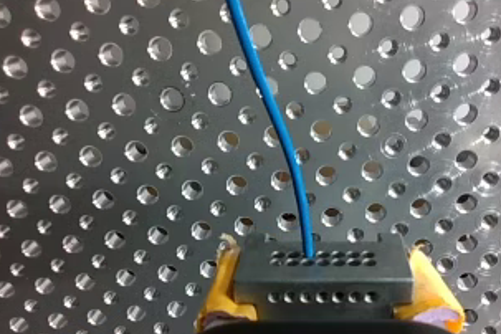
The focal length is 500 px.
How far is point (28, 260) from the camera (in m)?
0.235
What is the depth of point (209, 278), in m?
0.238
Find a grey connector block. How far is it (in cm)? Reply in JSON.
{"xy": [348, 285], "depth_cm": 11.3}
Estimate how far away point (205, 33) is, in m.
0.197
